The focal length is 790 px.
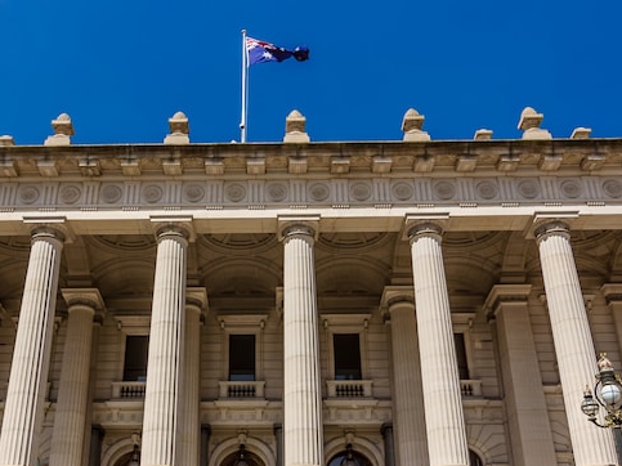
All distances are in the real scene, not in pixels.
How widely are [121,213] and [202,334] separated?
22.9ft

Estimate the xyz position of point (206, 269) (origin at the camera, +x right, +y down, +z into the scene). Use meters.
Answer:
(-3.37, 1.18, 25.31)

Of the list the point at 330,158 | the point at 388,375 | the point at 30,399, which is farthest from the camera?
the point at 388,375

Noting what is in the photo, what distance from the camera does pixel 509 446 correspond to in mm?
24387

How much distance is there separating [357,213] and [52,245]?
784 cm

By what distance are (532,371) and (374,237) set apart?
20.3 feet

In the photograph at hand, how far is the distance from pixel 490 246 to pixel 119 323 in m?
12.1

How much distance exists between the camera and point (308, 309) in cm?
1908

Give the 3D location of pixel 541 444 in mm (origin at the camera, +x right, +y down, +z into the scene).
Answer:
(6525, 6066, 23169)

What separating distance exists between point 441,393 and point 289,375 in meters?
3.43

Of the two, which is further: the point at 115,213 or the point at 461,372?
the point at 461,372

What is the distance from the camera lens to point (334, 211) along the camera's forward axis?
67.2 feet

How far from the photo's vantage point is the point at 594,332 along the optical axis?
2551cm

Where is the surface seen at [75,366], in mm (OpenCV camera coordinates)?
(-7171, 4051, 23382)

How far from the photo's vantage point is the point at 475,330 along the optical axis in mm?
26346

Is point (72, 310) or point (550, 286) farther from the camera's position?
point (72, 310)

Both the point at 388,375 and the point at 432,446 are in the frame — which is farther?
the point at 388,375

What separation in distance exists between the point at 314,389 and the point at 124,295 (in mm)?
10395

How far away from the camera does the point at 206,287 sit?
1017 inches

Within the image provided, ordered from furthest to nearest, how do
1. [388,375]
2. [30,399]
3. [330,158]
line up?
1. [388,375]
2. [330,158]
3. [30,399]

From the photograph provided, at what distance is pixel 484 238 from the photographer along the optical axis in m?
24.8

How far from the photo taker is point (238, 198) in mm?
20636

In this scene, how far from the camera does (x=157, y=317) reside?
1887 cm
